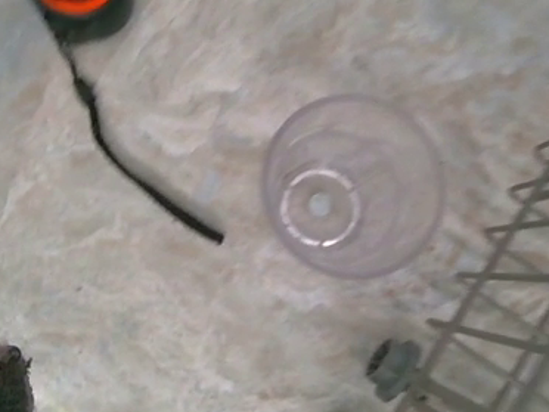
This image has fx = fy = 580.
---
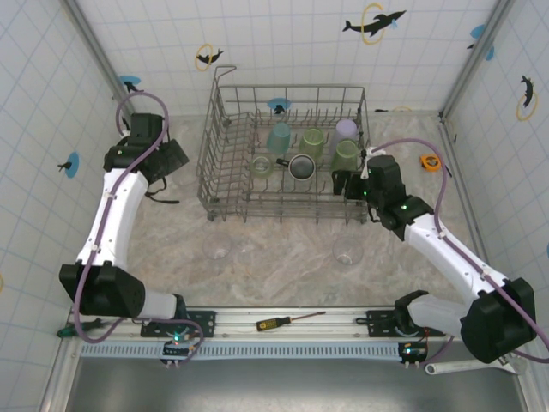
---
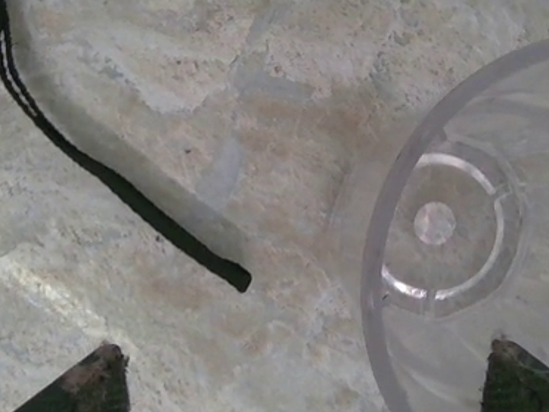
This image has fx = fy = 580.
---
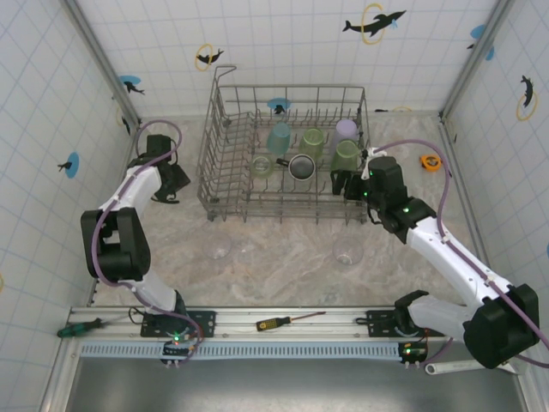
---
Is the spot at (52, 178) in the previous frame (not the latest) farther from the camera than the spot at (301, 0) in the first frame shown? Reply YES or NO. NO.
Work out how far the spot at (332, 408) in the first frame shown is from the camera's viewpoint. 13.1 inches.
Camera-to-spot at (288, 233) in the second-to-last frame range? 7.1 inches.
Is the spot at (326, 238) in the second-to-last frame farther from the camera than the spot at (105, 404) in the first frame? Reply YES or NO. NO.
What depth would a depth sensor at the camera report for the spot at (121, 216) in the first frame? 13.1 inches.
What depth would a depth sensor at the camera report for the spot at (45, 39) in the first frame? 13.4 inches.
